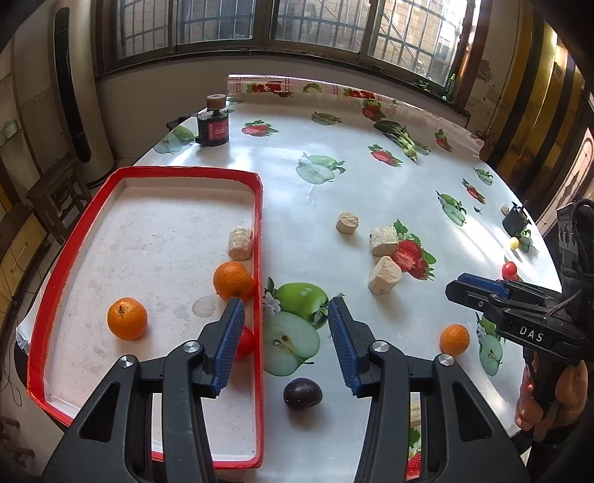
Question: Which is closest to the camera between the red tray at (258, 297) and the dark plum at (302, 394)?
Answer: The dark plum.

Question: Estimate the distance from the camera to point (339, 301). Give it in millimeters. A rough figure will do. Say it as you would aloud.
Answer: One hundred thirteen millimetres.

Question: From the camera's point of view, which is nearer: point (157, 251) or point (372, 263)?
Answer: Point (157, 251).

Question: Straight-line distance, the red tray at (258, 297) to the pale chunk at (240, 243)? Give it in millimeters. A rough figure will do. Say it as you would aloud.
Answer: Sixty millimetres.

Question: Which is the far one, the pale chunk at (240, 243) or point (361, 345)?
Answer: The pale chunk at (240, 243).

Question: Compute the depth of point (232, 207) in camera coordinates. Give it in millimeters. A rough figure will do. Say it as you would aloud.
Answer: Two hundred seventy-two millimetres.

Question: Report the depth difference of point (389, 74) with respect to point (102, 281). Give it in millimeters. A rough figure will do. Say it as you would aloud.
Answer: Eight hundred thirty-nine millimetres.

Question: Next, the distance between point (339, 301) and the dark plum at (302, 394). Give it in millimeters. A rough figure will do. Say it as you would aloud.
Answer: Eighty-three millimetres.

